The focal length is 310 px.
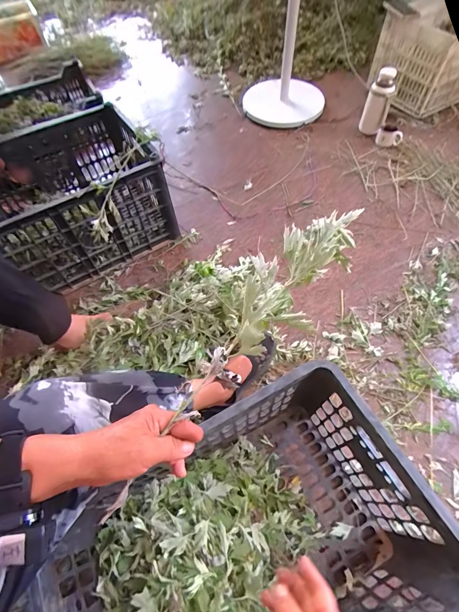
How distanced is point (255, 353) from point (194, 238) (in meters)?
0.72

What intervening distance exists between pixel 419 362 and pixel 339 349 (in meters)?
0.19

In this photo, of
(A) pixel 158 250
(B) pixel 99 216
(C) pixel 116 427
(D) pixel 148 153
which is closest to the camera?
(C) pixel 116 427

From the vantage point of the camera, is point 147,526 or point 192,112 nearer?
point 147,526

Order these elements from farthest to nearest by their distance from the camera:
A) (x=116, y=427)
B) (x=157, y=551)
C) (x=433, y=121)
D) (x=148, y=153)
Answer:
(x=433, y=121)
(x=148, y=153)
(x=157, y=551)
(x=116, y=427)

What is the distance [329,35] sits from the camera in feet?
4.69

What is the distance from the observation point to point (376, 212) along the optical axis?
1.02 m

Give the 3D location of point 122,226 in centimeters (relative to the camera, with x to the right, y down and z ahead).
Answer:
(-30.5, -22.4, 89.3)

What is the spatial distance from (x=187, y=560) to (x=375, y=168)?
1.23 metres

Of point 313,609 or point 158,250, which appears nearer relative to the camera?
point 313,609

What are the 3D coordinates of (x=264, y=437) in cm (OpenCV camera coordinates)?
(7.5, 28.3, 67.8)

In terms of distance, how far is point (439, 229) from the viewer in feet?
3.21

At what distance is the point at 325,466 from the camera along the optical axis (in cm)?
65.4

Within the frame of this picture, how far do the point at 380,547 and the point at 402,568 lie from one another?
41 millimetres

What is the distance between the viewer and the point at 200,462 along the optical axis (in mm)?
619

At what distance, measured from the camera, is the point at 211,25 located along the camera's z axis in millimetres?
1469

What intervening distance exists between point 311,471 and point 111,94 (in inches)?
63.10

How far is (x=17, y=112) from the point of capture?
128.6 cm

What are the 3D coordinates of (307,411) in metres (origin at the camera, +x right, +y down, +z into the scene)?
(0.175, 0.234, 0.700)

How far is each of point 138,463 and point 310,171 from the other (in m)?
1.10

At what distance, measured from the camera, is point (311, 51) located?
1412mm

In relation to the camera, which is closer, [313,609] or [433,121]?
[313,609]

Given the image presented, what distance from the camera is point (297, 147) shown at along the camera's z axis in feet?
3.83
